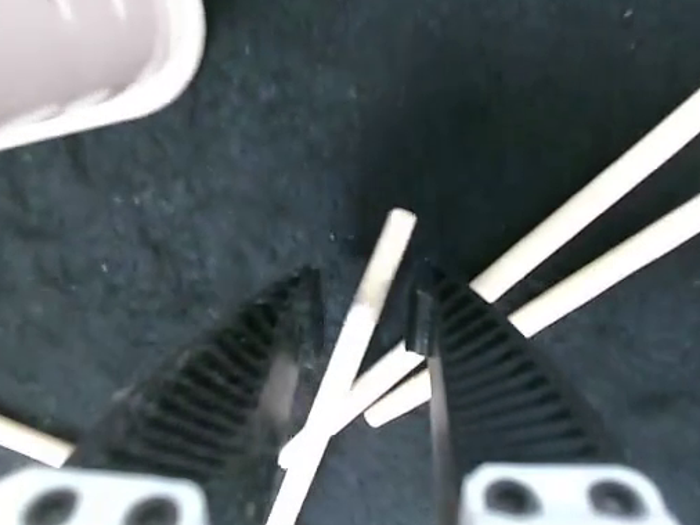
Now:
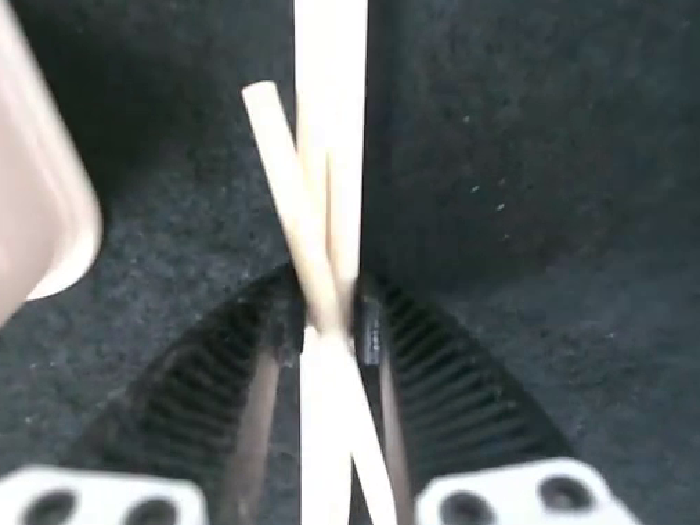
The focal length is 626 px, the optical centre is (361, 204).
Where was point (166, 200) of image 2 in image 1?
[276, 7]
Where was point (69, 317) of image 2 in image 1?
[164, 141]
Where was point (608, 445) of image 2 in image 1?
out of view
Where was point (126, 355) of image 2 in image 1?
[217, 191]
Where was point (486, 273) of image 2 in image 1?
[610, 96]
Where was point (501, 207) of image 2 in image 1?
[632, 15]
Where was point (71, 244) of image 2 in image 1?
[176, 48]
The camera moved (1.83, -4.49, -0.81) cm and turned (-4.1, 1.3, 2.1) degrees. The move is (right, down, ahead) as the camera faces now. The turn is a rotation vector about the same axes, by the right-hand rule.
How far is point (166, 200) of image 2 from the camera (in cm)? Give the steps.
Match in image 1: (276, 7)
Lens distortion: small
Without the rotation = (276, 7) rotated by (4.1, -1.3, -2.1) degrees = (251, -41)
Disparity in y = -41 - 200 = -241 px
Pixels from centre = -41 - 204 = -245 px
Depth = (focal length * move down - pixels from centre * move ahead) / disparity = (626 * (-4.49) - (-245) * (-0.81)) / (-241) = (-2810.74 - 198.45) / (-241) = -3009.19 / (-241) = 12.5 cm
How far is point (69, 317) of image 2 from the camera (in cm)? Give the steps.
Match in image 1: (164, 141)
Lens distortion: small
Without the rotation = (164, 141) rotated by (4.1, -1.3, -2.1) degrees = (143, 102)
Disparity in y = 102 - 317 = -215 px
Pixels from centre = 102 - 204 = -102 px
Depth = (focal length * move down - pixels from centre * move ahead) / disparity = (626 * (-4.49) - (-102) * (-0.81)) / (-215) = (-2810.74 - 82.62) / (-215) = -2893.36 / (-215) = 13.5 cm
